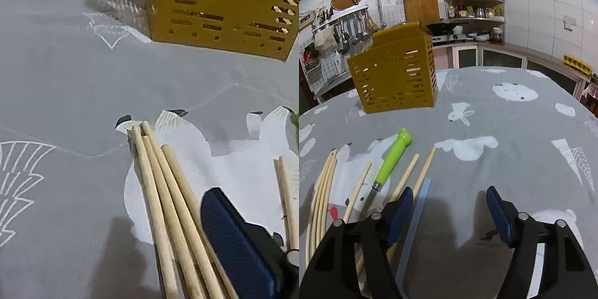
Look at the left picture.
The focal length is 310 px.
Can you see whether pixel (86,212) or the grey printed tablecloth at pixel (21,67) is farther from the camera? It's the grey printed tablecloth at pixel (21,67).
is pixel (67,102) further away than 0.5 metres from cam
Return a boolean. False
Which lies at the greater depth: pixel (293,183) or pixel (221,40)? pixel (221,40)
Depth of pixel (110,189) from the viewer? Roughly 0.176 metres from the viewpoint.
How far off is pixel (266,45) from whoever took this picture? Looks like 0.290 metres.
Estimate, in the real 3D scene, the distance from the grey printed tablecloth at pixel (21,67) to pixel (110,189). They're about 0.122 metres apart.
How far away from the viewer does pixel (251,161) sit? 0.209 metres from the camera.
